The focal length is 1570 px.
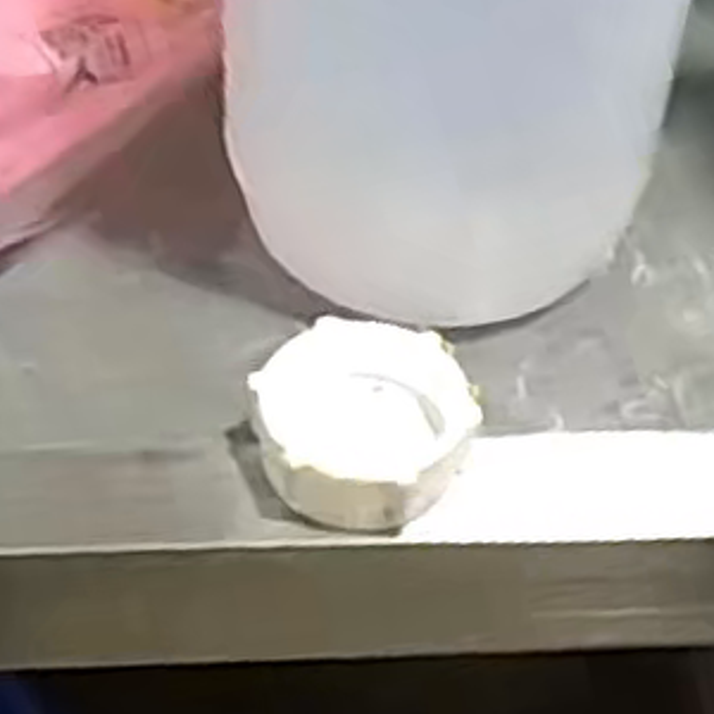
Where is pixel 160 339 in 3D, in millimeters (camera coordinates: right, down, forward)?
(-39, -3, 311)

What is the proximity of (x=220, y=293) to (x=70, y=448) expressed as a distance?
4.8 centimetres

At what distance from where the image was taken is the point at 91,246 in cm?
32.8

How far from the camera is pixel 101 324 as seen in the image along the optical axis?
1.028 feet

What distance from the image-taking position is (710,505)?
0.951 feet

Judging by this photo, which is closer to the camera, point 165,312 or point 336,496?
point 336,496

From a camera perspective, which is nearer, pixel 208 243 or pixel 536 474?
pixel 536 474

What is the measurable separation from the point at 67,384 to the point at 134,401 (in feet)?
0.046

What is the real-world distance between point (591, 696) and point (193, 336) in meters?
0.451

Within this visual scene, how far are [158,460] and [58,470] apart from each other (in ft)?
0.061

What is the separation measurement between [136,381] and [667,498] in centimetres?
10.4

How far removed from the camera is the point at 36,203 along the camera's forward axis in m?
0.317

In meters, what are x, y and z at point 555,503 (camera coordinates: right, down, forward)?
(0.037, 0.027, 0.291)

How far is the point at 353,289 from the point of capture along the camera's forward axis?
1.046 feet

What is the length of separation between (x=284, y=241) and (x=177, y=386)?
0.040m

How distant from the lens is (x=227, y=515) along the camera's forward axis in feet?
0.936

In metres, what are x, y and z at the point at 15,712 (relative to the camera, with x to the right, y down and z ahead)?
(-0.113, 0.117, 0.513)

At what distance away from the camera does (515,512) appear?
29.0cm

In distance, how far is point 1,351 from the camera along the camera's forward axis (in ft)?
1.013

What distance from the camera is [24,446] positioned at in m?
0.293
